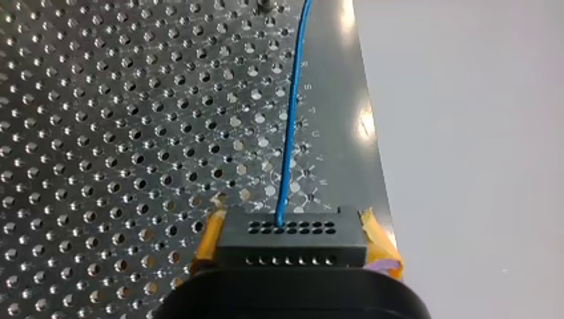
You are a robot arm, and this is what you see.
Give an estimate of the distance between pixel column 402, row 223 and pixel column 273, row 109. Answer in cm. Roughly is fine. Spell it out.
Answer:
Fourteen centimetres
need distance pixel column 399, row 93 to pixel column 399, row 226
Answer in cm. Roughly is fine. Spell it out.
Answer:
Eleven centimetres
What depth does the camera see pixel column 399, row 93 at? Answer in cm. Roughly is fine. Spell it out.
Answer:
Thirty-four centimetres
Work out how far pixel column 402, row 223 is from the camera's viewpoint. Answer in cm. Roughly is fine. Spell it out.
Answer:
Thirty-three centimetres
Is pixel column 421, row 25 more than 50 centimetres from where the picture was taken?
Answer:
Nope
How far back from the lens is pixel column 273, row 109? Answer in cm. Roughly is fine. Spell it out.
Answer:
Thirty-three centimetres
